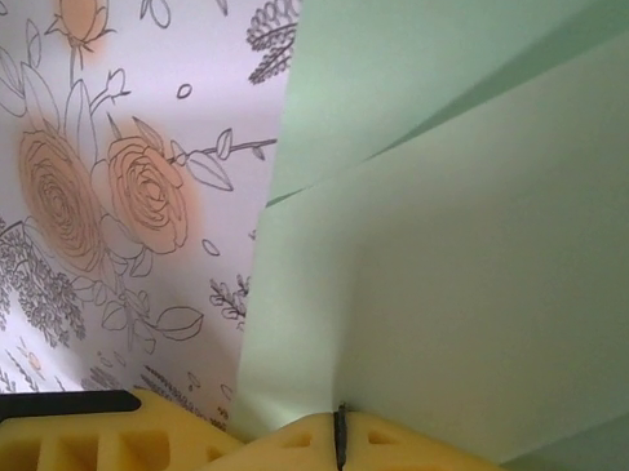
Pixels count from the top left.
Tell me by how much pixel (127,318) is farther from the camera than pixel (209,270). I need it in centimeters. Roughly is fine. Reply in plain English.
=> Subtracting the depth of pixel (209,270) from that of pixel (127,318) gives 3 cm.
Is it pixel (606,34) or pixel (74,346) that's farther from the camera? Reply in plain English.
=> Out of pixel (606,34) and pixel (74,346), the one further from the camera is pixel (74,346).
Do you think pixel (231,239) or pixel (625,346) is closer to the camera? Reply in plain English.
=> Of pixel (231,239) and pixel (625,346), the camera is closer to pixel (625,346).
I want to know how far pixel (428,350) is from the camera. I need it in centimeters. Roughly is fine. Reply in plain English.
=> Looking through the camera, pixel (428,350) is about 7 cm away.
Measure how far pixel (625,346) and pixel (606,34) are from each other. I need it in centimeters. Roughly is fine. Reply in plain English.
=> Going straight from pixel (625,346) to pixel (606,34) covers 3 cm.
